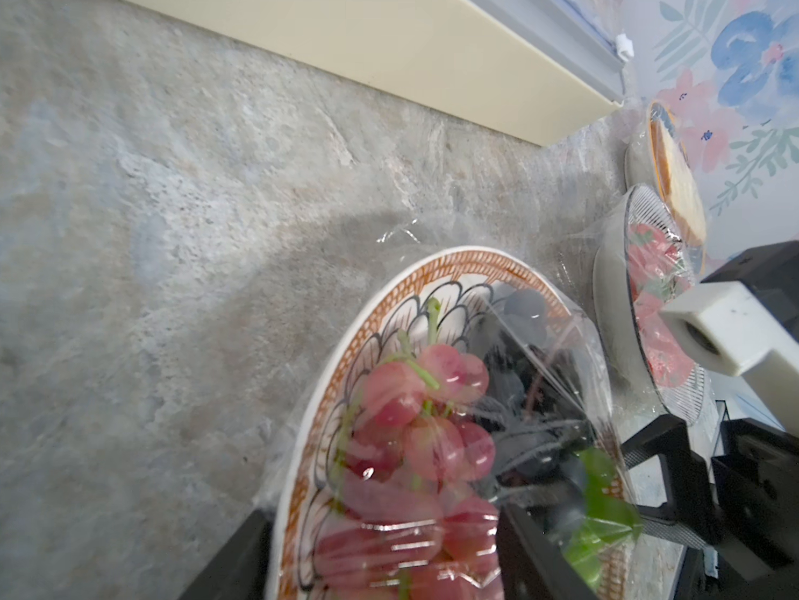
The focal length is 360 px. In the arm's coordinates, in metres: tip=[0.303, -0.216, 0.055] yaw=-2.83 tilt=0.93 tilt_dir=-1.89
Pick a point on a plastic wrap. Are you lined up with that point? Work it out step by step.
Plastic wrap: pixel (546, 369)
Where the gripper would land if lowered vertically: (373, 510)
Offset right in the picture ≈ 0.090 m
Offset up in the picture ≈ 0.041 m
Picture right, in the arm's axes = (cos(yaw), sin(yaw)) = (cos(-2.83), sin(-2.83)) = (-0.952, -0.307)
Picture up, in the arm's axes = (-sin(yaw), cos(yaw)) = (0.307, -0.952)
Move = offset right × picture right + offset up × picture up = 0.090 × (-0.952, -0.307) + 0.041 × (0.307, -0.952) = (-0.073, -0.067) m
Target = tip + move = (0.303, -0.216) + (-0.073, -0.067) = (0.230, -0.283) m
Distance to move = √((-0.073)² + (-0.067)²) = 0.099 m
Lined up (within 0.02 m)? 0.099 ≥ 0.02, so no
